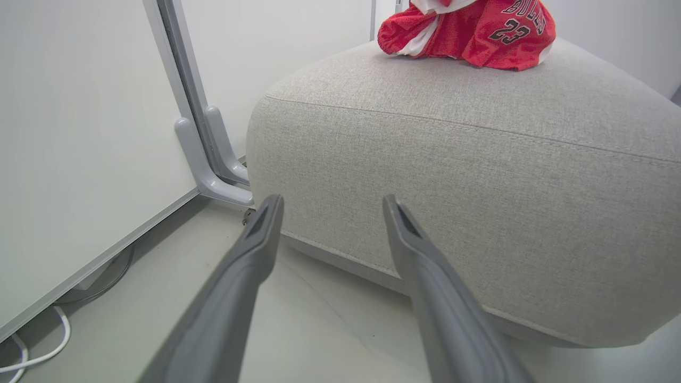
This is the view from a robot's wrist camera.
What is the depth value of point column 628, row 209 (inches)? That's 8 inches.
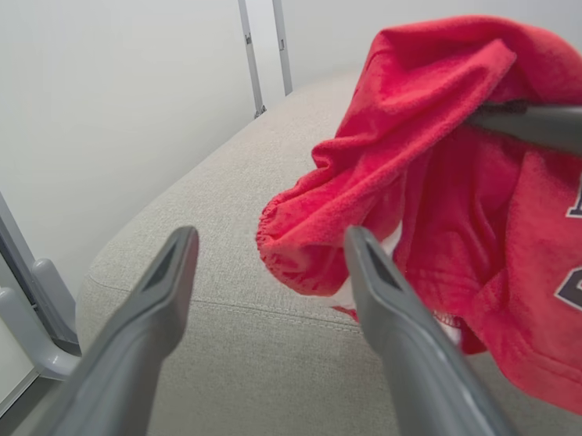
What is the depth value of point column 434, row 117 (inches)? That's 5 inches.
